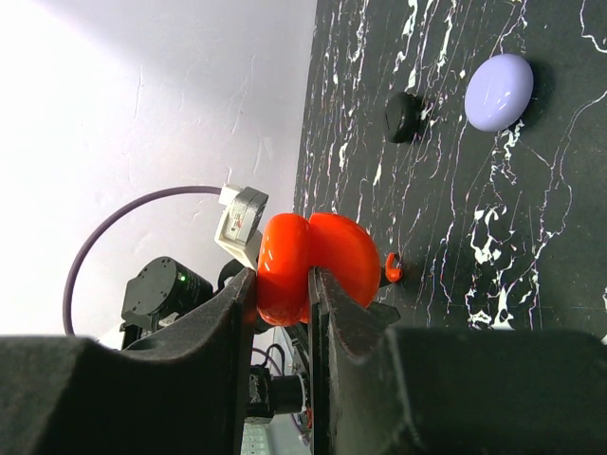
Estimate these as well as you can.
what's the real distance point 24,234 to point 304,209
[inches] 21.9 in
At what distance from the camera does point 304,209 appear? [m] 0.730 m
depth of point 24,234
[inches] 28.7 in
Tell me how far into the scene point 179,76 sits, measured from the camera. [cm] 71.7 cm
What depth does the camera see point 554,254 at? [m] 0.215 m
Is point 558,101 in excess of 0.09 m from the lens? yes
